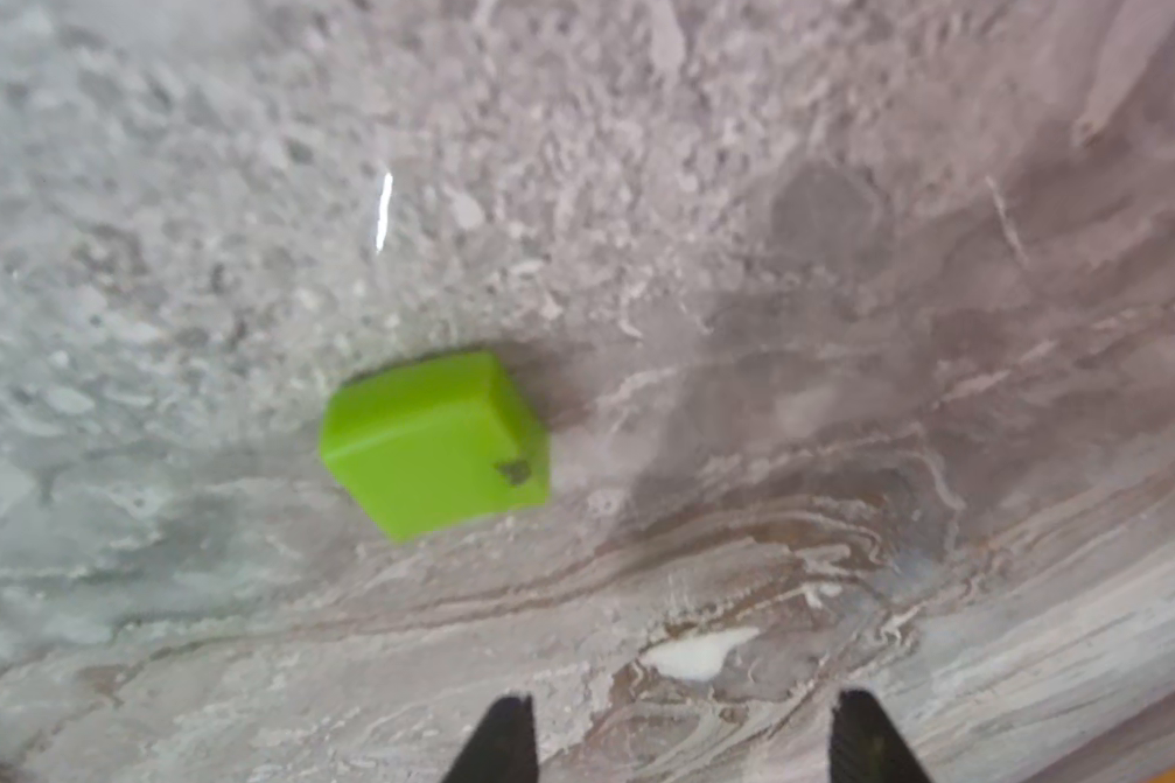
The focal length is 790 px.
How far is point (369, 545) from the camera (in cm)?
10.1
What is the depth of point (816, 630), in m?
0.140
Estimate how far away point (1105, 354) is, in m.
0.095
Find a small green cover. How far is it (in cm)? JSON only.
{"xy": [433, 440], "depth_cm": 7.7}
